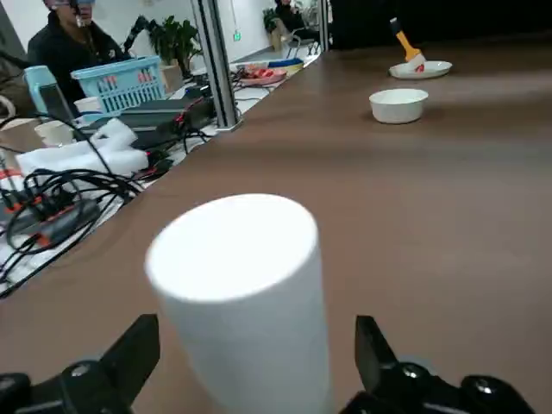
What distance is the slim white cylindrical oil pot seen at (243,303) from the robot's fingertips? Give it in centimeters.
6.5
